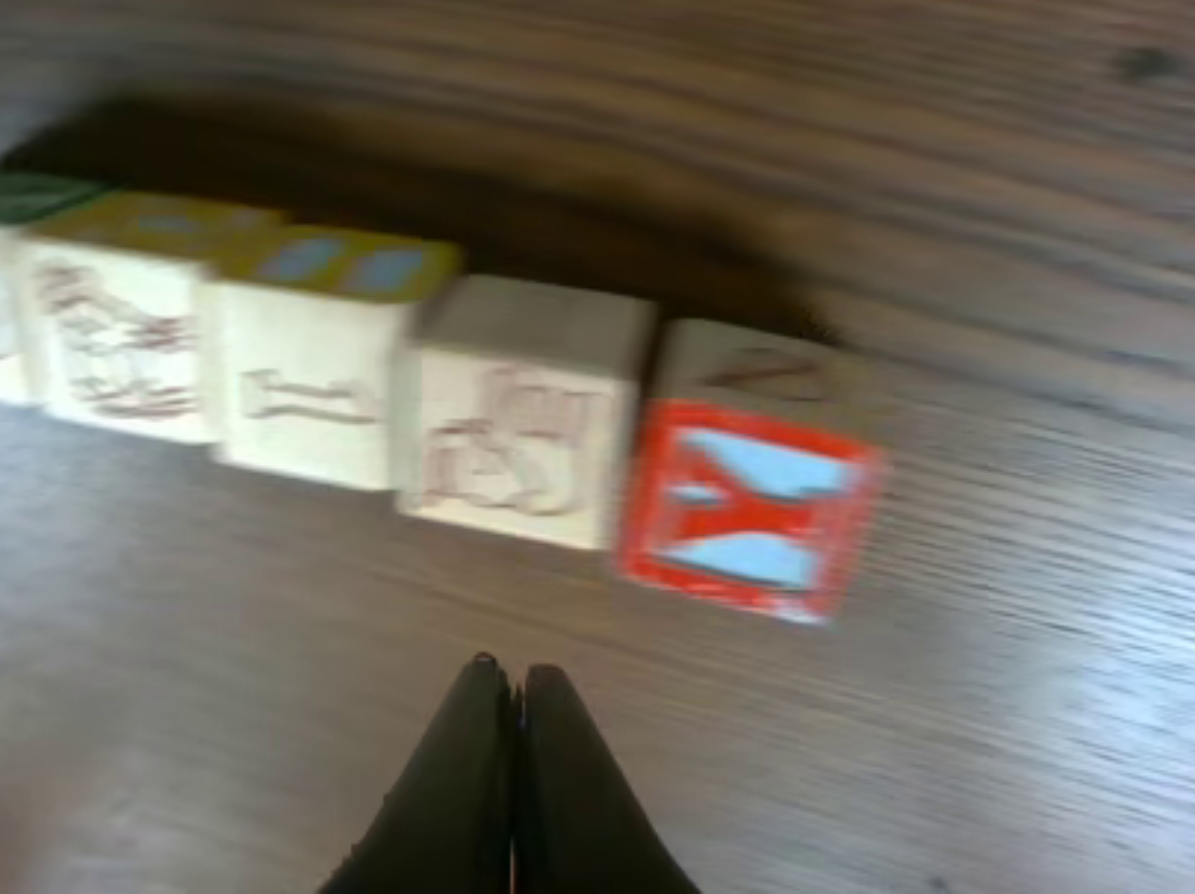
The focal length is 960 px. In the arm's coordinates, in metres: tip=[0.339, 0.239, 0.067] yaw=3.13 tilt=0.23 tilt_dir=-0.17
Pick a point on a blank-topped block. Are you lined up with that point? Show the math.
Blank-topped block: pixel (526, 352)
Going straight down, the gripper lands at: (581, 489)
Gap right in the picture ≈ -0.009 m
Gap up in the picture ≈ 0.019 m
Picture right, in the arm's axes = (cos(yaw), sin(yaw)) = (cos(3.13), sin(3.13)) = (-1.000, 0.012)
Picture up, in the arm's axes = (-sin(yaw), cos(yaw)) = (-0.012, -1.000)
Move = gap right · picture right + gap up · picture up = -0.009 · (-1.000, 0.012) + 0.019 · (-0.012, -1.000) = (0.009, -0.019) m
Goal = tip + move = (0.339, 0.239) + (0.009, -0.019) = (0.348, 0.220) m
Distance to move = √(0.009² + (-0.019)²) = 0.021 m
Lined up (within 0.02 m)? 0.021 ≥ 0.02, so no
